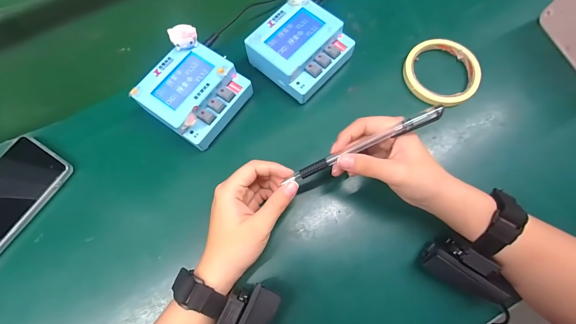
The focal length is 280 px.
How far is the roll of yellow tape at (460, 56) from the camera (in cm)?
36.1
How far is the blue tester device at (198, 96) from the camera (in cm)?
34.2
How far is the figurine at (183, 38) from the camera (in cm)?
32.4
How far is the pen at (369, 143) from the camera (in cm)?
26.0
